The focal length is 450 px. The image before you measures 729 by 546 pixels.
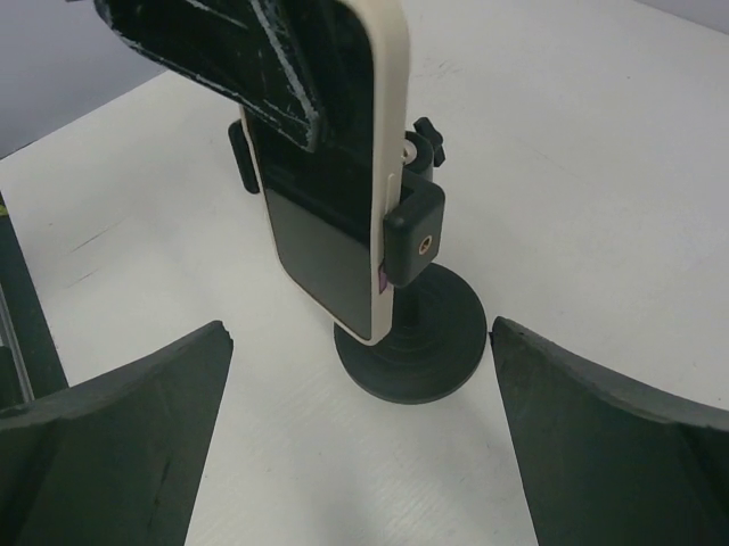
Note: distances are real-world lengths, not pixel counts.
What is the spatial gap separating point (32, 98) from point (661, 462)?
2.442 feet

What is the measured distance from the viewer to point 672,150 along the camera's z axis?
0.387 m

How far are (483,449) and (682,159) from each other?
0.306 m

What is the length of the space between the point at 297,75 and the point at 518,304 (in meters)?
0.262

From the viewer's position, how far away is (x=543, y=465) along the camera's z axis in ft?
0.355

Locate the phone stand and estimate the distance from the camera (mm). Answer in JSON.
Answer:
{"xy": [412, 342], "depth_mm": 319}

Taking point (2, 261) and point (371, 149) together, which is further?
point (2, 261)

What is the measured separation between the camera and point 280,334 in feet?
1.148

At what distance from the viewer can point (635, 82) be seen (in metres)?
0.437

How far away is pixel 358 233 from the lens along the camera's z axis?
6.20 inches

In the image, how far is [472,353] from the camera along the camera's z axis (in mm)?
309

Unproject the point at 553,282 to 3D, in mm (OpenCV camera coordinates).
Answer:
(143, 3, 339)

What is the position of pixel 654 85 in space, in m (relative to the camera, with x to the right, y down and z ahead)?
(0.283, -0.190, 0.431)

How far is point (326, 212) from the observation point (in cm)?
16.6

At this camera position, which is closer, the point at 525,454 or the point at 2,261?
the point at 525,454

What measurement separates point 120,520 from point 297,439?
23.1cm

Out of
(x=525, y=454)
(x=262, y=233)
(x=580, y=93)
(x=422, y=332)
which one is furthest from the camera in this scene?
(x=580, y=93)

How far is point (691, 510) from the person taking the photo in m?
0.062
